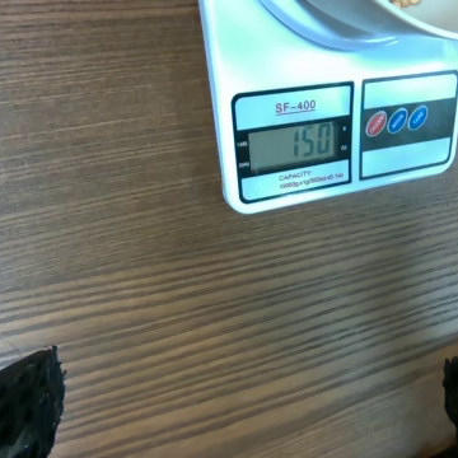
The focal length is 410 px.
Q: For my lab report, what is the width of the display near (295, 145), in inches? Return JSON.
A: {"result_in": 0.8}
